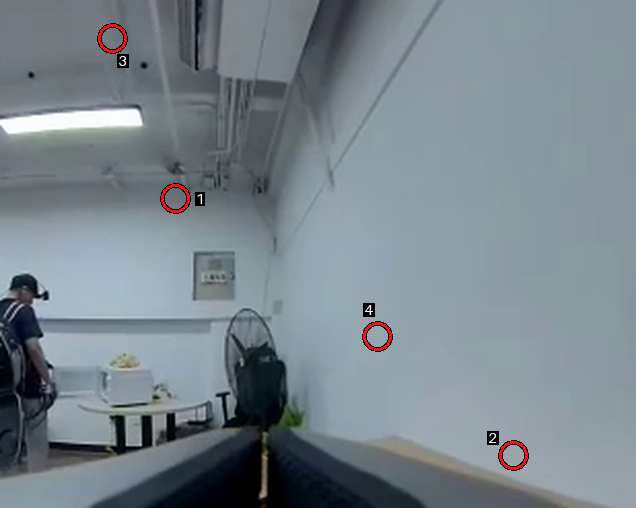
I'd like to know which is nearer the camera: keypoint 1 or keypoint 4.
Keypoint 4.

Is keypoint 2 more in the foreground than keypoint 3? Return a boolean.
True

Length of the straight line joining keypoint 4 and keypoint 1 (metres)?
2.87 meters.

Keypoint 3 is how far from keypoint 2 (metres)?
3.06 meters.

